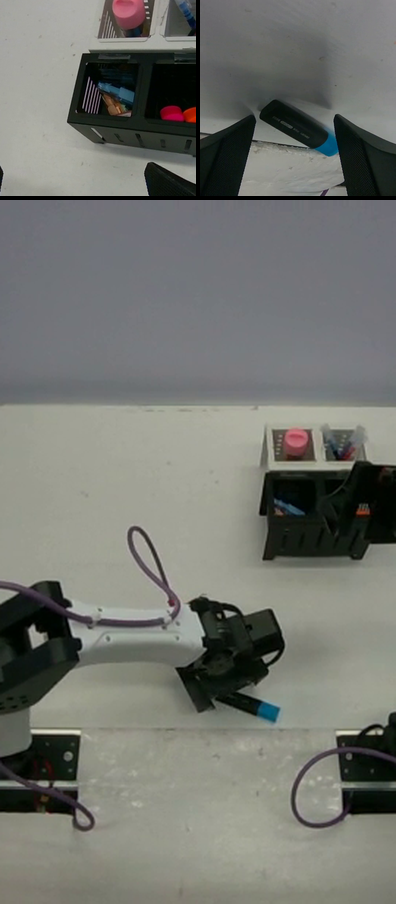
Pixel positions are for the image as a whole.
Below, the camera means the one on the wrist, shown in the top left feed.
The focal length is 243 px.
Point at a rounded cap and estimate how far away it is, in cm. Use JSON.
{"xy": [128, 9], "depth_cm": 31.9}
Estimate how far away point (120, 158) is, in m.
0.424
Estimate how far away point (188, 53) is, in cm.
30.2
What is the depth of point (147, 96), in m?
0.301
